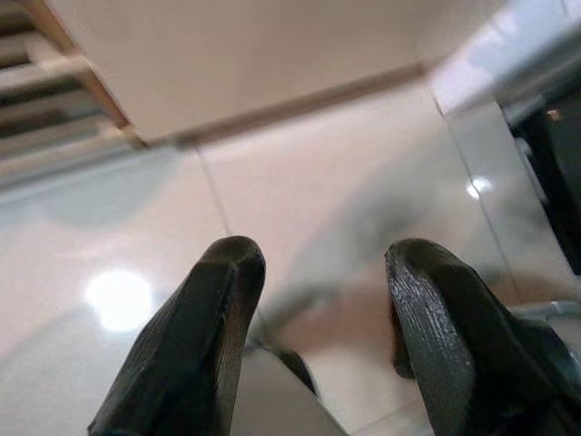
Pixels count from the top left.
depth of point 154,58:
390 mm
depth of point 335,297:
678 mm
point 65,415 camera depth:
596 mm
point 97,101 range from camera:
490 mm
